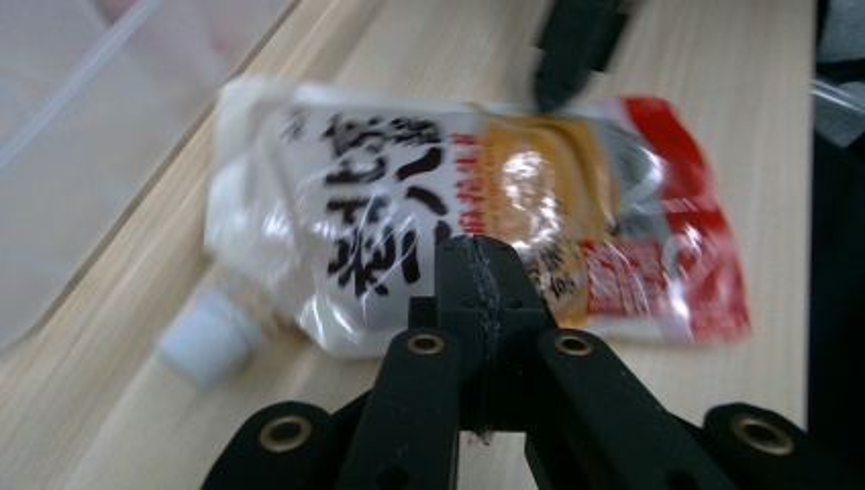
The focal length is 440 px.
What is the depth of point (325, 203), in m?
0.125
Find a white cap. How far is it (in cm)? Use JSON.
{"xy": [211, 339], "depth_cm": 12.5}
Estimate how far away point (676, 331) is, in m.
0.134
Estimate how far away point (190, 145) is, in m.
0.147
